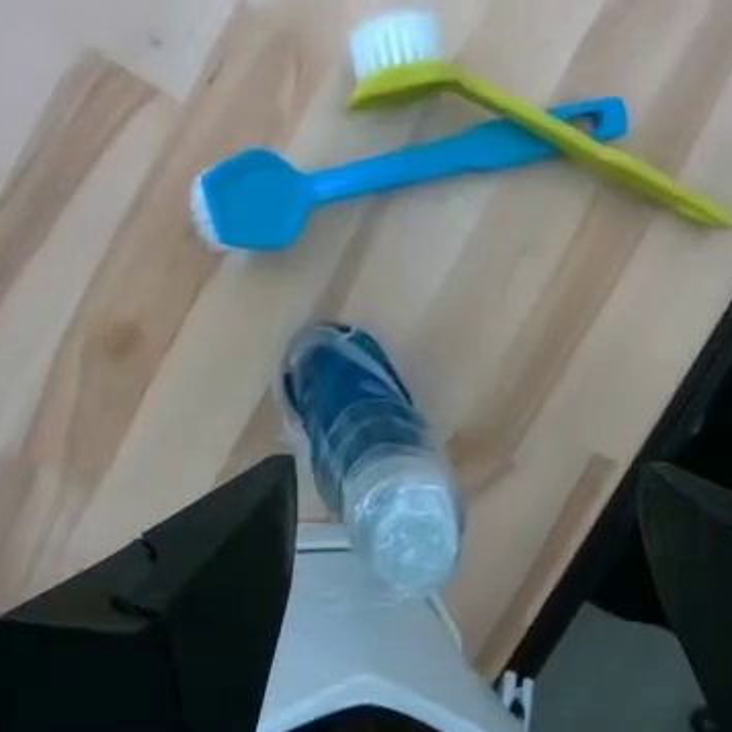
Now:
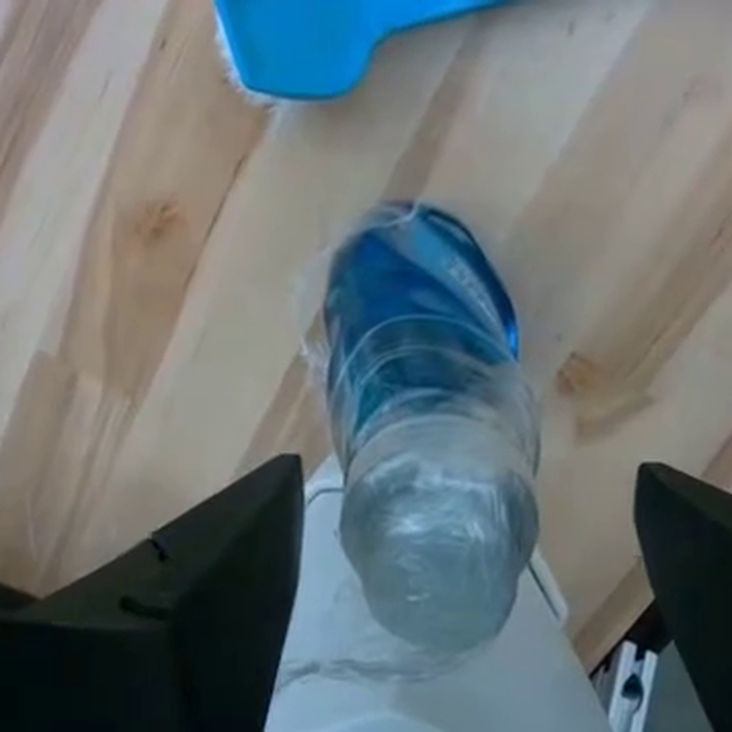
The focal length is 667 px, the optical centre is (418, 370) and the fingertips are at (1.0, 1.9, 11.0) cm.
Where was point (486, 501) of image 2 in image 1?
[443, 497]
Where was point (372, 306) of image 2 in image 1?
[339, 394]
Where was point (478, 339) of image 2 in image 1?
[411, 413]
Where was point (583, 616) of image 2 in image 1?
[475, 647]
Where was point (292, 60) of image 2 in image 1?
[250, 222]
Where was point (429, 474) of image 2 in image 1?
[411, 483]
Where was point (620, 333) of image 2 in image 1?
[488, 418]
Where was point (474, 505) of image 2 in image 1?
[437, 499]
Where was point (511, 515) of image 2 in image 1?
[456, 509]
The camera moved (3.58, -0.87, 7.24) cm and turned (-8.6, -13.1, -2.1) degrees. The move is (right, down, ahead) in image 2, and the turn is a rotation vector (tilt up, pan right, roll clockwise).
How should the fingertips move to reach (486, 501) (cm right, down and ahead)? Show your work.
Match in image 1: (443, 497)
Lens distortion: small
With the camera's turn undone = (443, 497) rotated by (8.6, 13.1, 2.1) degrees = (595, 401)
Shift in x = 595 - 486 = 109 px
Pixels from centre = 595 - 418 = 177 px
Depth = (focal length * move right - pixels from centre * move ahead) / shift = (667 * 3.58 - 177 * 7.24) / 109 = (2387.86 - 1281.48) / 109 = 1106.38 / 109 = 10.2 cm
Right of the camera = (x - centre x) * depth / focal length = (486 - 418) * 10.2 / 667 = 1.0 cm
Down from the camera = (y - centre y) * depth / focal length = (501 - 370) * 10.2 / 667 = 2.0 cm
Offset = (right, down, depth) - fingertips = (1.0, 2.0, 10.2) - (1.0, 1.9, 11.0) = (0.0, 0.1, -0.8) cm
Between the fingers? yes
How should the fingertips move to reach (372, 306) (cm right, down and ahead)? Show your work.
Match in image 1: (339, 394)
Lens distortion: small
With the camera's turn undone = (339, 394) rotated by (8.6, 13.1, 2.1) degrees = (493, 293)
Shift in x = 493 - 372 = 121 px
Pixels from centre = 493 - 418 = 75 px
Depth = (focal length * move right - pixels from centre * move ahead) / shift = (667 * 3.58 - 75 * 7.24) / 121 = (2387.86 - 543) / 121 = 1844.86 / 121 = 15.2 cm
Right of the camera = (x - centre x) * depth / focal length = (372 - 418) * 15.2 / 667 = -1.0 cm
Down from the camera = (y - centre y) * depth / focal length = (306 - 370) * 15.2 / 667 = -1.5 cm
Offset = (right, down, depth) - fingertips = (-1.0, -1.5, 15.2) - (1.0, 1.9, 11.0) = (-2.0, -3.4, 4.2) cm
Between the fingers? no
